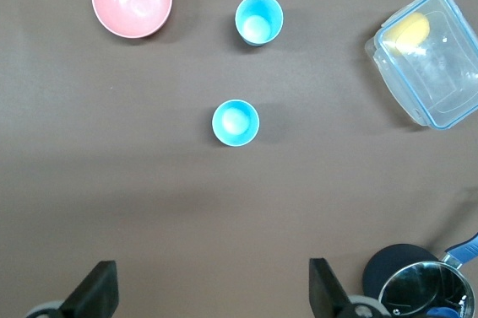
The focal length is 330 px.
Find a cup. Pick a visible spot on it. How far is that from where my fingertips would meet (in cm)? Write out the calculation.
Where the fingertips would meet: at (214, 263), depth ≈ 16.4 cm
Cup: at (259, 14), depth ≈ 57.1 cm
Ahead = object depth - fingertip depth = 57.1 - 16.4 = 40.7 cm
Right of the fingertips ≈ 5.2 cm
Down from the fingertips ≈ -28.8 cm
Straight-line distance = sqrt(ahead^2 + right^2 + down^2) = sqrt(40.7^2 + 5.2^2 + (-28.8)^2) = 50.1 cm
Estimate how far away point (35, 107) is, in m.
0.610
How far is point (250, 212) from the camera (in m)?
0.635
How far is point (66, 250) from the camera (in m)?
0.645
